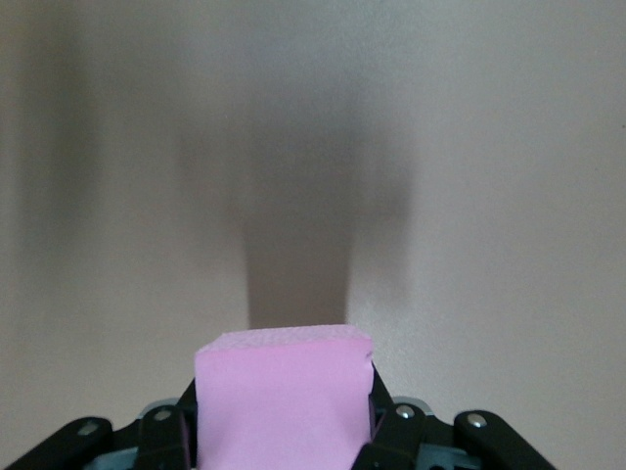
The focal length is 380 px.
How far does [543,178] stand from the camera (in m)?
0.230

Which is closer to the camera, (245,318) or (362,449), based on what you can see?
(362,449)

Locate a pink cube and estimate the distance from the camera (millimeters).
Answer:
[283, 400], 115 millimeters

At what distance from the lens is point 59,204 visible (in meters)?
0.251

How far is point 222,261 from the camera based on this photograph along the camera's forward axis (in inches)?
9.65

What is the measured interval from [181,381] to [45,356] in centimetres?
9.6

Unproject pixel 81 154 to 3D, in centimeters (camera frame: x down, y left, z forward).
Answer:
(-5.5, 15.5, 24.9)

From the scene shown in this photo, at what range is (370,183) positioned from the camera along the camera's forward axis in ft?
0.778

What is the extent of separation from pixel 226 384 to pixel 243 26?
21.8 centimetres

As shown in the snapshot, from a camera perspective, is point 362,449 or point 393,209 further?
point 393,209

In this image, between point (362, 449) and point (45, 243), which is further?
point (45, 243)

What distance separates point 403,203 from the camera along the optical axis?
0.236 metres

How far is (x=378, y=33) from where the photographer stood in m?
0.234

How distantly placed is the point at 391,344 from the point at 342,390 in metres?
0.130

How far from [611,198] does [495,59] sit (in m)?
0.110

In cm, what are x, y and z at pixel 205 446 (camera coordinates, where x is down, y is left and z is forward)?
(6.3, 3.3, 11.3)

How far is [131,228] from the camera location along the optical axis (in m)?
0.248

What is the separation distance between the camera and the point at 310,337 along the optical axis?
12.7 cm
